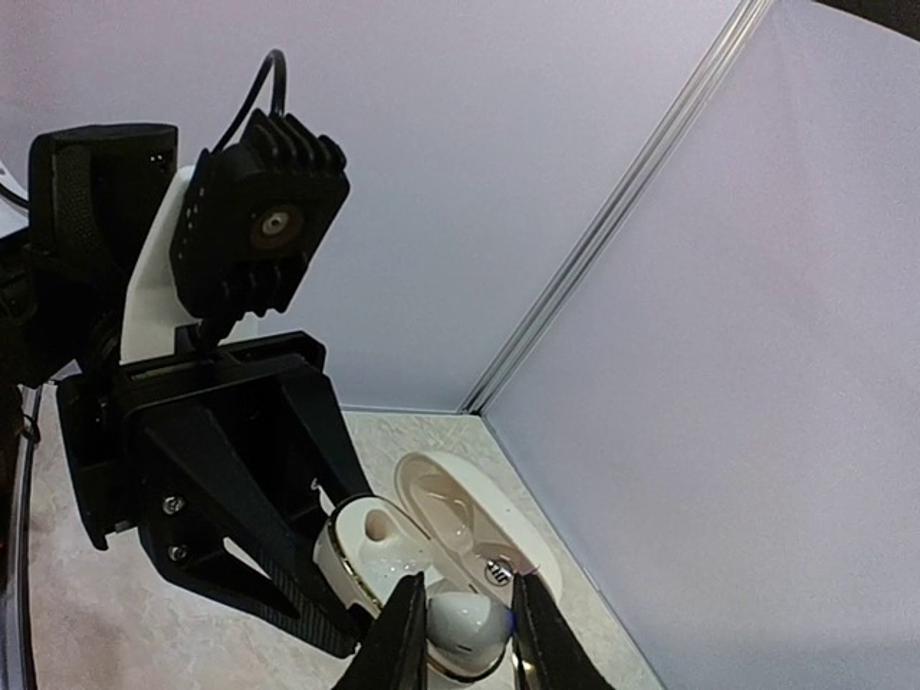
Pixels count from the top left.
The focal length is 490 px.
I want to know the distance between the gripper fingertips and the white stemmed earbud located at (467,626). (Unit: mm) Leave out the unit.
7
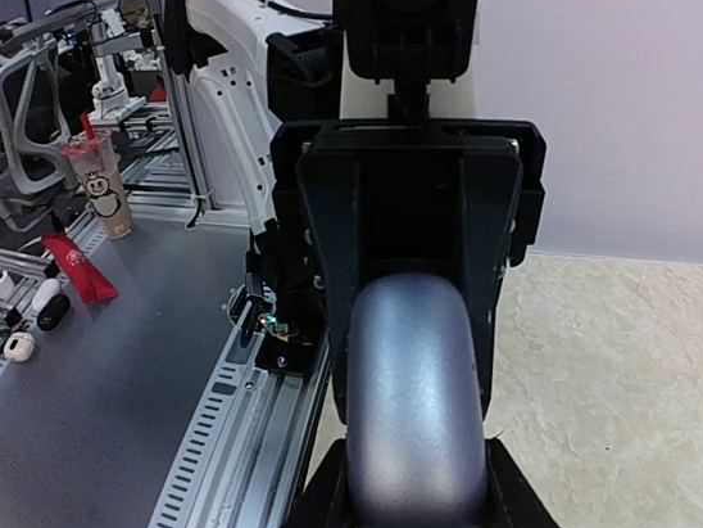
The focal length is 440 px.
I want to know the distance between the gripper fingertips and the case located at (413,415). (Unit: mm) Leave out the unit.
30
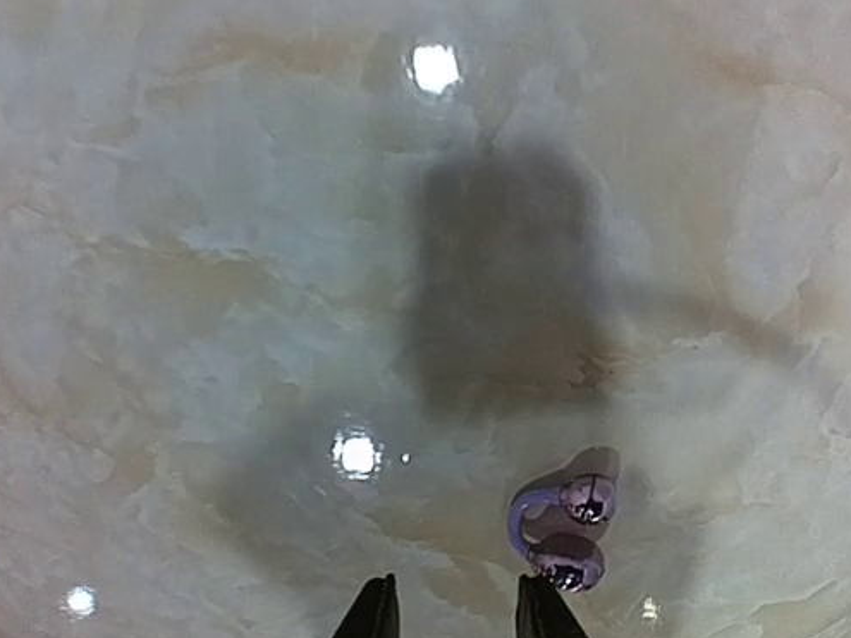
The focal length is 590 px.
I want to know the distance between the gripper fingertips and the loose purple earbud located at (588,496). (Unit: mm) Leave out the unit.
53
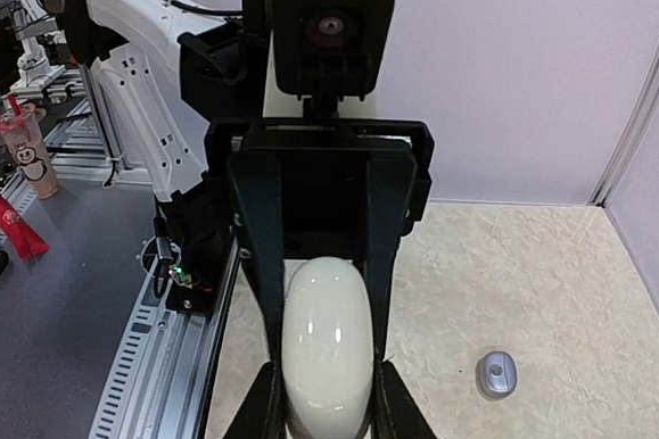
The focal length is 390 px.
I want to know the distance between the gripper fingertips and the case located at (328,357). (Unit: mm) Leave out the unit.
18
